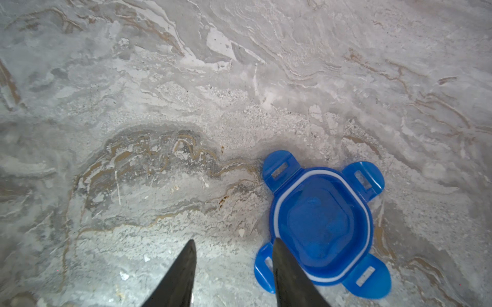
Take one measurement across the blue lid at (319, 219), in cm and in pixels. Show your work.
True size ~ 8.7 cm
Edge pixels: (270, 213), (372, 227)
Size in the image = sqrt((372 - 270)**2 + (227 - 213)**2) = 103 px
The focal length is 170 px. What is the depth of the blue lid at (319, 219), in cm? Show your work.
Depth = focal length * true size / size in the image = 170 * 8.7 / 103 = 14.4 cm
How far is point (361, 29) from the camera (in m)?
0.182
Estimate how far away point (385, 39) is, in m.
0.182
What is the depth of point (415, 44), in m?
0.184
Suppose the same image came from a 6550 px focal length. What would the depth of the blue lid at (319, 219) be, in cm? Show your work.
Depth = focal length * true size / size in the image = 6550 * 8.7 / 103 = 553.3 cm
